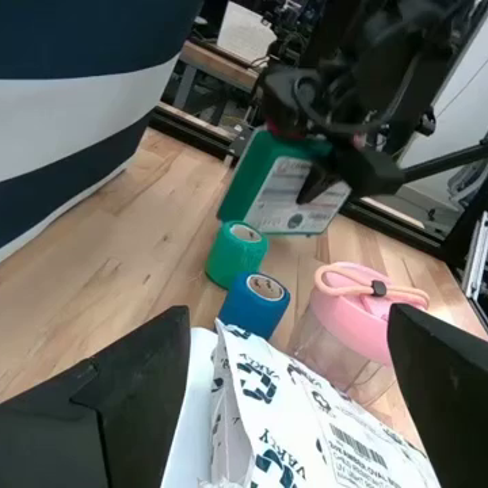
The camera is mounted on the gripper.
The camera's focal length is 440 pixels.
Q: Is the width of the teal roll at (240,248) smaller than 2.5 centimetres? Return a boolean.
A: false
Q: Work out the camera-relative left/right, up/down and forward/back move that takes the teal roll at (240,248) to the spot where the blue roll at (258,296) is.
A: 2 centimetres right; 4 centimetres down; 7 centimetres back
